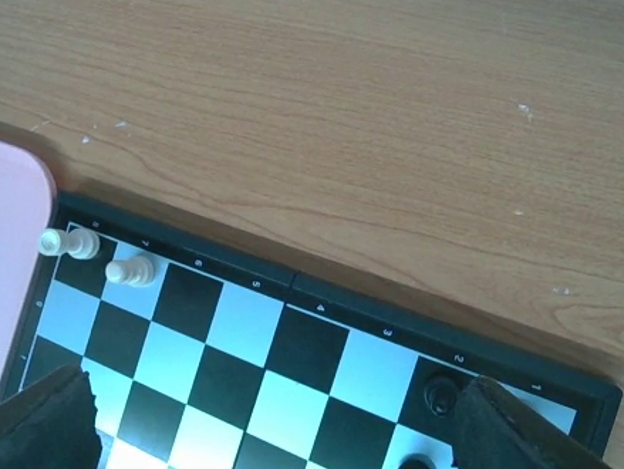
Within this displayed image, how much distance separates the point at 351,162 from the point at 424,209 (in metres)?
0.042

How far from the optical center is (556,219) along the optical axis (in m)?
0.253

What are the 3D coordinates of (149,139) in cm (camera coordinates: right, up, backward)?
(-9.0, 5.2, -30.1)

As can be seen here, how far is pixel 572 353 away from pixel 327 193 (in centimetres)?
12.9

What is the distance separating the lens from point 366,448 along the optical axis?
0.831 ft

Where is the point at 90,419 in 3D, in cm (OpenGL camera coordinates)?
(-3.5, -2.9, -8.6)

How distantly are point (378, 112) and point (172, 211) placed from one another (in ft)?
0.393

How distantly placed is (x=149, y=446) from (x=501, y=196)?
20.8 centimetres

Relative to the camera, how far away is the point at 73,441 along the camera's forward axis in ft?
0.262

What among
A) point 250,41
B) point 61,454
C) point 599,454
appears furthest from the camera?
point 250,41

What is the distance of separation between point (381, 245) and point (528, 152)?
7.8cm

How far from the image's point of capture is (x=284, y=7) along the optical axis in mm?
284

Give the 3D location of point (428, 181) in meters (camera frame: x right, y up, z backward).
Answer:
(0.054, 0.025, -0.266)

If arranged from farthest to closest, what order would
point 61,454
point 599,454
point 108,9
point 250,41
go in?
point 108,9 > point 250,41 > point 599,454 > point 61,454

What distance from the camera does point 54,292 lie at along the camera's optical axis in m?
0.294

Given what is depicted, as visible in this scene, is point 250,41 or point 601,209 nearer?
point 601,209

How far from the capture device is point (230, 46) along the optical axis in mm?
291

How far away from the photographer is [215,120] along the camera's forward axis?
0.292 metres

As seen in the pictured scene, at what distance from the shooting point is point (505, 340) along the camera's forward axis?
0.257 m

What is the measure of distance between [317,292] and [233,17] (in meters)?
0.152

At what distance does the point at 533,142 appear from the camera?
0.255 meters

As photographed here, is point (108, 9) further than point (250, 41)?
Yes

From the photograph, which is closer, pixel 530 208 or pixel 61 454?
pixel 61 454
